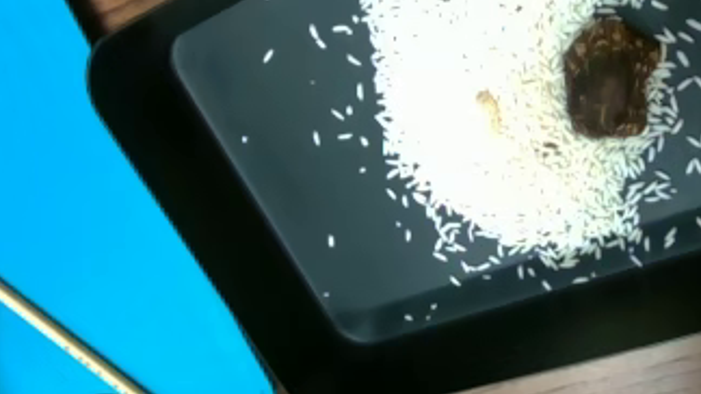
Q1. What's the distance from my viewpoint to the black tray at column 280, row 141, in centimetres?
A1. approximately 31.2cm

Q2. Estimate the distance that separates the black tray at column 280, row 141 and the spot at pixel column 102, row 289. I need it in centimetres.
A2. approximately 14.5cm

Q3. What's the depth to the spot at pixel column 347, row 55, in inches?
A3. approximately 11.1in

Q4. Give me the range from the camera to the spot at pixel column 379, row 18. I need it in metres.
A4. approximately 0.270m

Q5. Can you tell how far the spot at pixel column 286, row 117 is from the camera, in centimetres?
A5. approximately 30.5cm

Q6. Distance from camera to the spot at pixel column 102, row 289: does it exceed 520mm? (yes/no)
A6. no

